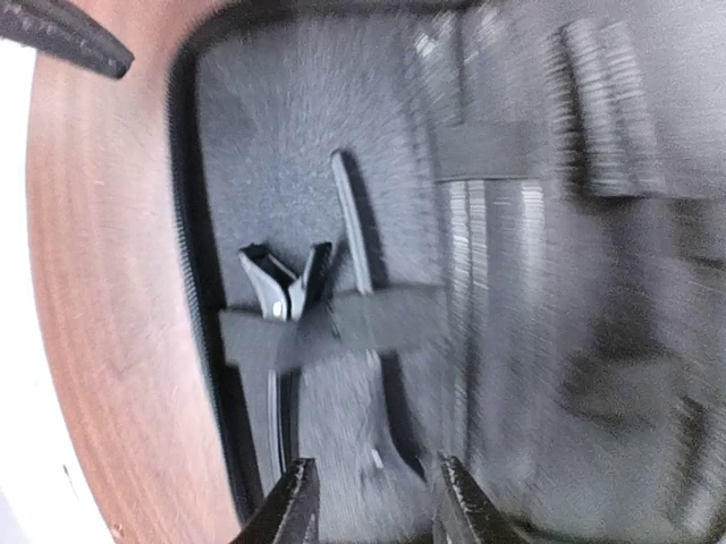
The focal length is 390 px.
(1) Which is farther out, the point at (104, 358) or the point at (404, 37)?
Solution: the point at (104, 358)
(2) Tell me how far into the scene the point at (211, 254) sits, measured from the camera.
Solution: 126 mm
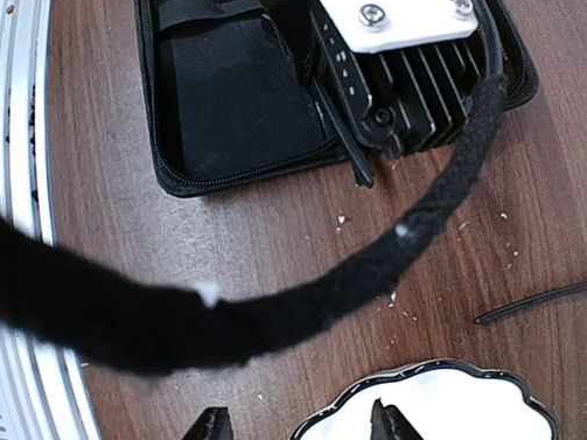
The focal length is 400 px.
(3) Which is farther out, the point at (465, 287) or the point at (70, 306)?
Solution: the point at (70, 306)
(4) Tell me how far into the scene the point at (351, 395) sits, measured from the camera.
Solution: 158 mm
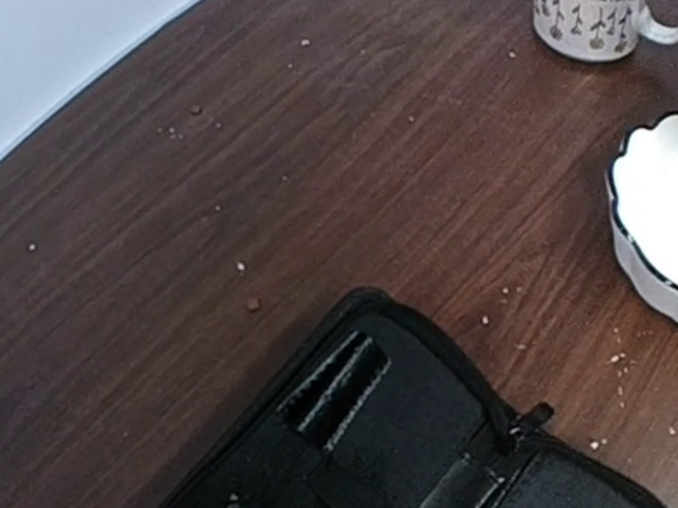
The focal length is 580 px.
(5) Which is farther out, the point at (263, 235) or the point at (381, 19)?
Solution: the point at (381, 19)
(6) Tell me how far into the scene the point at (436, 11) sits, measured from the camera.
Solution: 474 mm
